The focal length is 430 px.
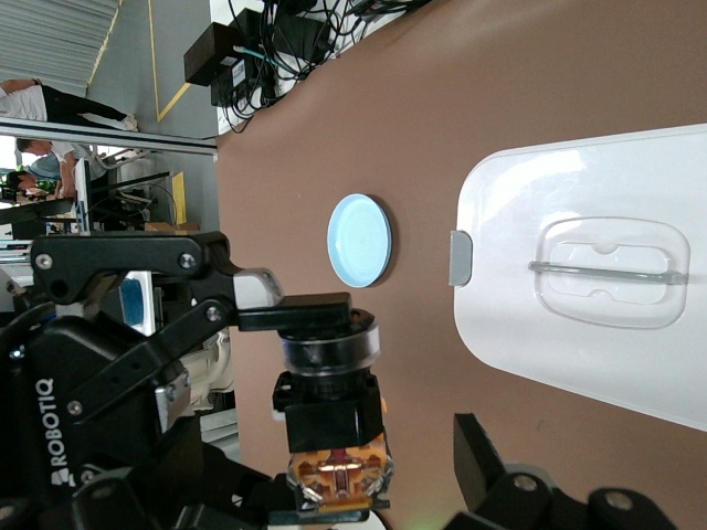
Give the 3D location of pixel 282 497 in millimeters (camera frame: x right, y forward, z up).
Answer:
(-33, 191, -104)

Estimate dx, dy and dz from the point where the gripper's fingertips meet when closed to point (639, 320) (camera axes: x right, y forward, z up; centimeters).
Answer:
(25.3, 19.9, 1.3)

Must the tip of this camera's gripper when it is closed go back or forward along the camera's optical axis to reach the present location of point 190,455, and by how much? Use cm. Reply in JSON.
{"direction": "back", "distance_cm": 2.5}

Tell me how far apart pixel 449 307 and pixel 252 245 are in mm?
697

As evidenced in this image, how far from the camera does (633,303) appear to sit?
365 mm

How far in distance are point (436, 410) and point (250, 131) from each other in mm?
882

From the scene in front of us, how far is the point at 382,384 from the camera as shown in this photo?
84.0 centimetres

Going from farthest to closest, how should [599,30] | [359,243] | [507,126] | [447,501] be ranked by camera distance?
[359,243], [447,501], [507,126], [599,30]

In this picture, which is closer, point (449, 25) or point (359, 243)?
point (449, 25)

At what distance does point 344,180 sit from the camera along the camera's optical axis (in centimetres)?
88.7

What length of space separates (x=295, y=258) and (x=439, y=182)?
18.44 inches

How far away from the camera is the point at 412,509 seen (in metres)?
0.799

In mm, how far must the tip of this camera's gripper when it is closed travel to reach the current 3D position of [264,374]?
1131

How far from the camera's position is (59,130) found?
1052mm

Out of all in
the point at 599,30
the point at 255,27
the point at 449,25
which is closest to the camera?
the point at 599,30

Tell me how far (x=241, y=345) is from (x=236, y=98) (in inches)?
28.74

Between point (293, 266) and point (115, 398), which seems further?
point (293, 266)

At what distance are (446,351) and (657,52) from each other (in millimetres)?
485

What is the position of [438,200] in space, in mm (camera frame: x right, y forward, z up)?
(135, 705, 110)

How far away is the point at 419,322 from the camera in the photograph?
2.476ft

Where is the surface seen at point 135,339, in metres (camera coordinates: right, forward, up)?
(-0.090, 0.173, -0.030)

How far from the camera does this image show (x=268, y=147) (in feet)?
3.643

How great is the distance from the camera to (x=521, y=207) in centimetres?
43.7

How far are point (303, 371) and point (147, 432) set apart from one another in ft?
0.209

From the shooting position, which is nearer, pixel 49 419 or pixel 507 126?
pixel 49 419

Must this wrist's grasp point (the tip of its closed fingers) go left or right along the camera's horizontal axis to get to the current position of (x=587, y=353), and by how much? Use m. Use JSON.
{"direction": "right", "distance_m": 0.227}

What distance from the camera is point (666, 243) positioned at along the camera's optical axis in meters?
0.344
